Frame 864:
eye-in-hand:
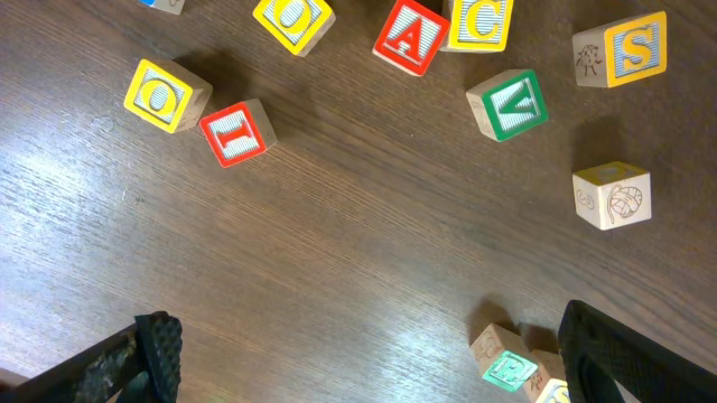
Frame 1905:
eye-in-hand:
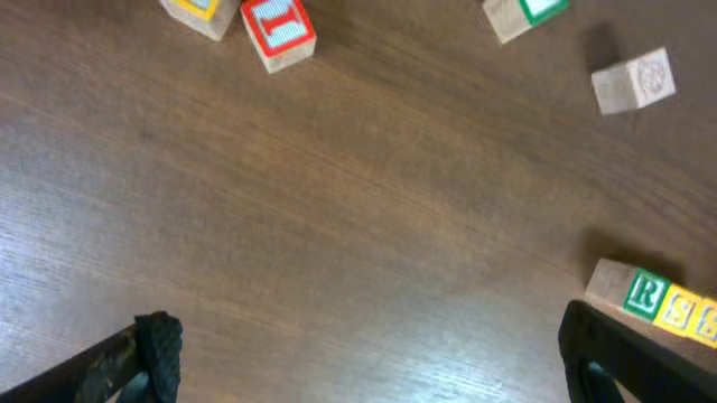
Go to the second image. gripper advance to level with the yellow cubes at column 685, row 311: 12.2 cm
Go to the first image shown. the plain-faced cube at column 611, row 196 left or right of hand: right
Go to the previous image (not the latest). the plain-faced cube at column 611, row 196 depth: 21.5 cm
